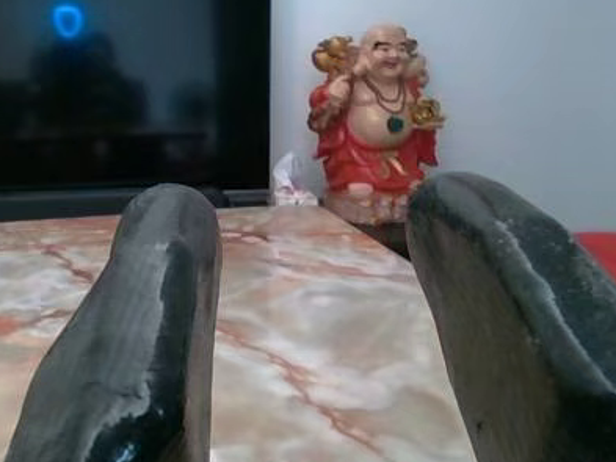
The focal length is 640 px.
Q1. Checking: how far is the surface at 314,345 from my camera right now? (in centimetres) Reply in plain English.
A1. The surface at 314,345 sits about 47.9 cm away.

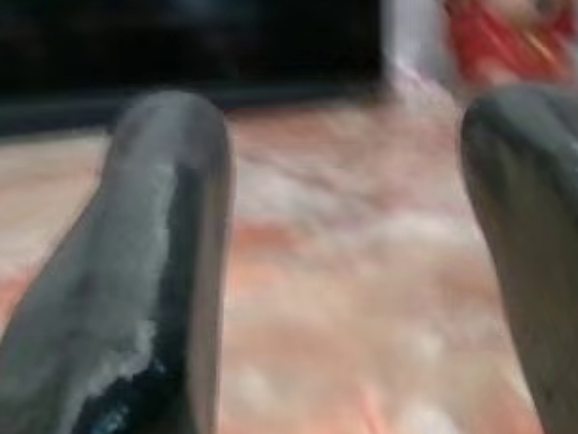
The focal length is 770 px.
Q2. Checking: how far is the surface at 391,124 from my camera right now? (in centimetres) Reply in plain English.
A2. The surface at 391,124 sits about 89.8 cm away.

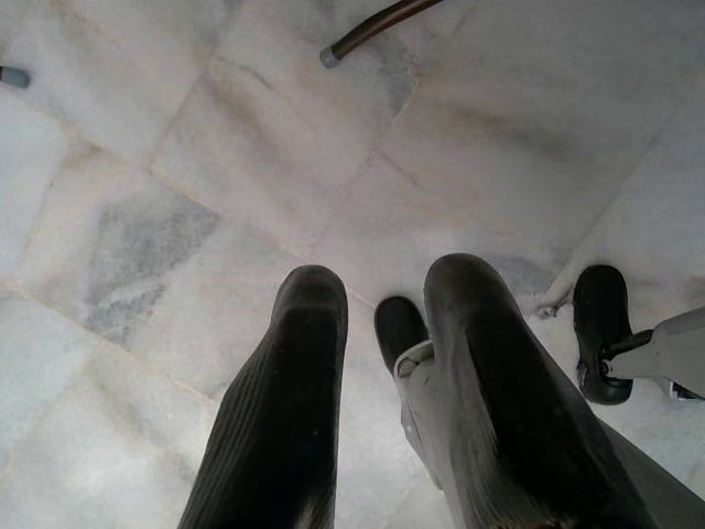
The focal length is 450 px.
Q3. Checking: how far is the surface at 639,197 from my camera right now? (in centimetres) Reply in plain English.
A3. The surface at 639,197 sits about 64.4 cm away.

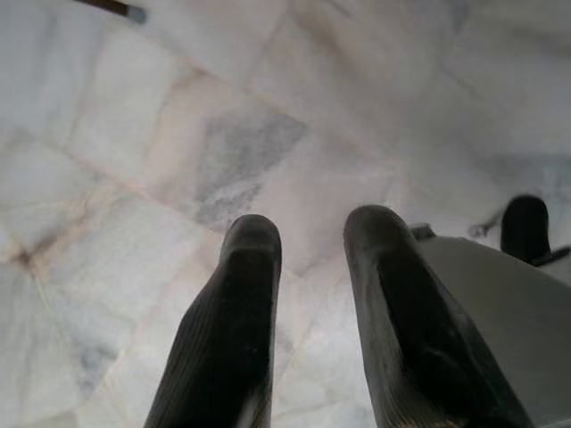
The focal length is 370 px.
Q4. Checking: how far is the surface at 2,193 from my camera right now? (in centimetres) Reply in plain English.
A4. The surface at 2,193 sits about 70.1 cm away.

